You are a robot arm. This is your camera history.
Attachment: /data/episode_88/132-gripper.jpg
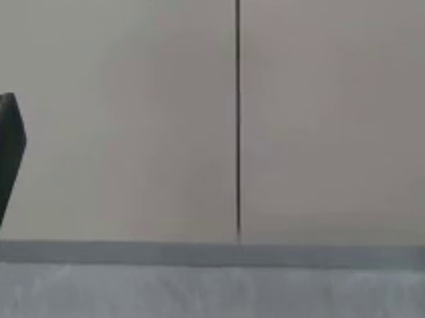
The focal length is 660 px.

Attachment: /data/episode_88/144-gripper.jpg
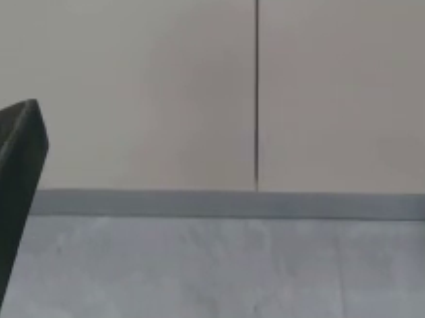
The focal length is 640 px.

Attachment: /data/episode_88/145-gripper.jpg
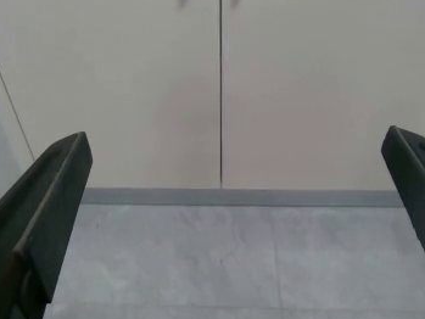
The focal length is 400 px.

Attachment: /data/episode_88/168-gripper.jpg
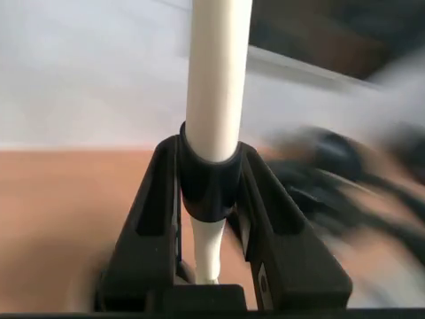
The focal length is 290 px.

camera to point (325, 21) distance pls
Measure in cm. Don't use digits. Eighty-three centimetres
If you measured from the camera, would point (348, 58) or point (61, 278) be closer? Point (61, 278)
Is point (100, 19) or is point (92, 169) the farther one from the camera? Point (92, 169)
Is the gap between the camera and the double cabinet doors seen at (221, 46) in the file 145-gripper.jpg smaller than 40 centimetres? No
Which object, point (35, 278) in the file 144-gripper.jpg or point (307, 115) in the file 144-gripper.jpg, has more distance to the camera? Point (35, 278) in the file 144-gripper.jpg
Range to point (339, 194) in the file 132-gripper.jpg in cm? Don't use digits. Seventy-eight centimetres
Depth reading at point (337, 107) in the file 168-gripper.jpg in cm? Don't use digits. One hundred twenty-five centimetres
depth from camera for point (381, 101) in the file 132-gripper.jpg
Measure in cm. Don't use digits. Sixty-eight centimetres
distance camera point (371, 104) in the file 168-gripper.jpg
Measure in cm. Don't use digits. One hundred thirty-seven centimetres
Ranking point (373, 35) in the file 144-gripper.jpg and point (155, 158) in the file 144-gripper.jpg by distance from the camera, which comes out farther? Point (155, 158) in the file 144-gripper.jpg
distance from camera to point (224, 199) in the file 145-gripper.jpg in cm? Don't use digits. One hundred three centimetres
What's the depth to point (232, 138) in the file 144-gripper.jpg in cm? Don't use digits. Eighty-six centimetres
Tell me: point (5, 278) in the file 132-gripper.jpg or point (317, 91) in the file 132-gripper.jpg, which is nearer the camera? Point (317, 91) in the file 132-gripper.jpg
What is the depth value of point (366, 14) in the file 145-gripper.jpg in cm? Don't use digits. Sixty-five centimetres
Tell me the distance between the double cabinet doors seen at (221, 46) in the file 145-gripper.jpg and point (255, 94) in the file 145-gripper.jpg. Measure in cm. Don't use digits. Twelve centimetres
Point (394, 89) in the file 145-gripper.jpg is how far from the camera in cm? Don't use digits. Seventy-four centimetres
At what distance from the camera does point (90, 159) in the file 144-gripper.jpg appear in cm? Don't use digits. Ninety centimetres
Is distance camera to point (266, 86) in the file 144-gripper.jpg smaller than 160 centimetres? Yes
